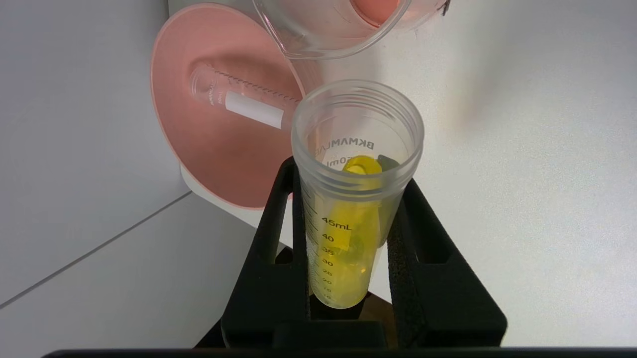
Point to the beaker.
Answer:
(328, 34)

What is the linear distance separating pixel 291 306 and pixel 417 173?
21.6cm

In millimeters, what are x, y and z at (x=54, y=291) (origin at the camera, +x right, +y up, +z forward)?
(-257, -114, 314)

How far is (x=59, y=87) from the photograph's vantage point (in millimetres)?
251

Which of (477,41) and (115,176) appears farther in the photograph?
(115,176)

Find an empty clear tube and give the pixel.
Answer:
[244,101]

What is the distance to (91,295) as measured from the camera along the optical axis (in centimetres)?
35.6

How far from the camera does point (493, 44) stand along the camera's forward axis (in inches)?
7.84

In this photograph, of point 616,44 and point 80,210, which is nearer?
point 616,44

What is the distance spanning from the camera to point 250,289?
72mm

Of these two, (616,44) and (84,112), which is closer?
(616,44)

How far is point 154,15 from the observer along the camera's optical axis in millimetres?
298

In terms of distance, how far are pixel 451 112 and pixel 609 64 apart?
8.6 cm

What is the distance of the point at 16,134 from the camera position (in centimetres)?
23.9

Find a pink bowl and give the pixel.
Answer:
(224, 164)

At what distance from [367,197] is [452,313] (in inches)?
1.39

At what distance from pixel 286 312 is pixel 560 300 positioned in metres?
0.281

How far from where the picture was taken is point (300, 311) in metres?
0.068

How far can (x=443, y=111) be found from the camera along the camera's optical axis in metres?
0.232

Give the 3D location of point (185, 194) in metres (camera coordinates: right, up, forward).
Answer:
(-0.178, -0.025, 0.439)
